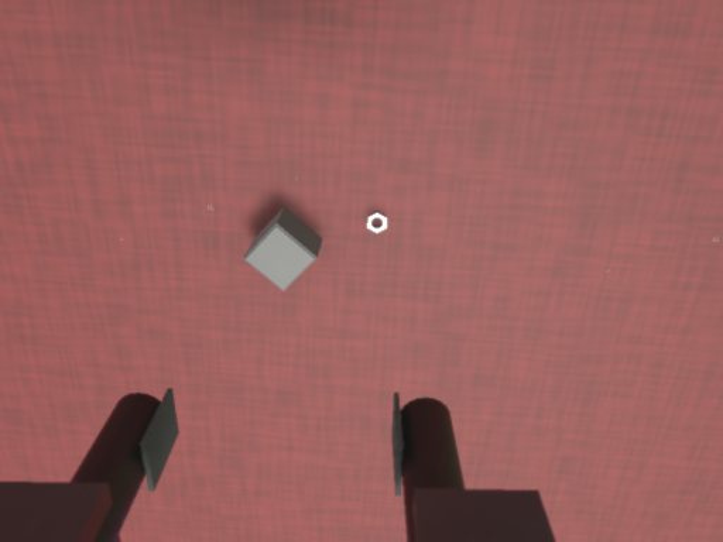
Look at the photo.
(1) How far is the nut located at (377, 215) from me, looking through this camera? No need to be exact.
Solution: 32 centimetres.
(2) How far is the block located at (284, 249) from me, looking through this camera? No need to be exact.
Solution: 31 centimetres.
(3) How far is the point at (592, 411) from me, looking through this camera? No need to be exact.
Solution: 37 centimetres.
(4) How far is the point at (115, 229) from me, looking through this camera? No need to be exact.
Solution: 34 centimetres.
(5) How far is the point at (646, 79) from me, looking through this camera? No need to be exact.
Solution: 29 centimetres.
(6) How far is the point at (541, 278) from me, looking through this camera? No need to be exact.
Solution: 34 centimetres.
